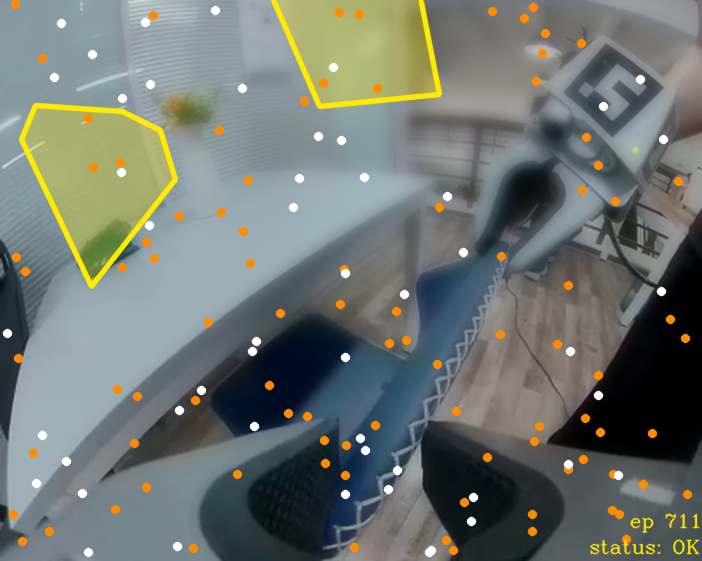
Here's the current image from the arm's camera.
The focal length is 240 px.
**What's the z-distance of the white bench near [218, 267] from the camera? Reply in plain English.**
From the viewpoint of this photo, the white bench near [218, 267] is 34.9 centimeters away.

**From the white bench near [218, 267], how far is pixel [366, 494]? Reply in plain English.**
The white bench near [218, 267] and pixel [366, 494] are 36.5 centimeters apart.

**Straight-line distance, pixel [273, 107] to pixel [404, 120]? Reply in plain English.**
A straight line from pixel [273, 107] to pixel [404, 120] would be 150.3 centimeters long.

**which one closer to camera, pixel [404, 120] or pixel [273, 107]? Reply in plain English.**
Of the two, pixel [404, 120] and pixel [273, 107], the one nearest the camera is pixel [273, 107].

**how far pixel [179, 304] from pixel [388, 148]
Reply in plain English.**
The actual distance between pixel [179, 304] and pixel [388, 148] is close to 244.2 centimeters.

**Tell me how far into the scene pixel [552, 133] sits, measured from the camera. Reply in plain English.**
The estimated depth of pixel [552, 133] from the camera is 12.9 centimeters.

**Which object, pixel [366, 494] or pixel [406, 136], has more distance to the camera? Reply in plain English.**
Between pixel [366, 494] and pixel [406, 136], the greater distance from the camera belongs to pixel [406, 136].

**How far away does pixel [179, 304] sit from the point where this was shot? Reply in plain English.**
From where the picture was taken, pixel [179, 304] is about 28.2 centimeters away.

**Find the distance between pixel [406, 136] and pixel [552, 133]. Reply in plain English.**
Taking depth into account, pixel [406, 136] and pixel [552, 133] are 256.6 centimeters apart.

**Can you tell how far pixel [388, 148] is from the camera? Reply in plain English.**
Pixel [388, 148] lies at roughly 222.7 centimeters from the camera.

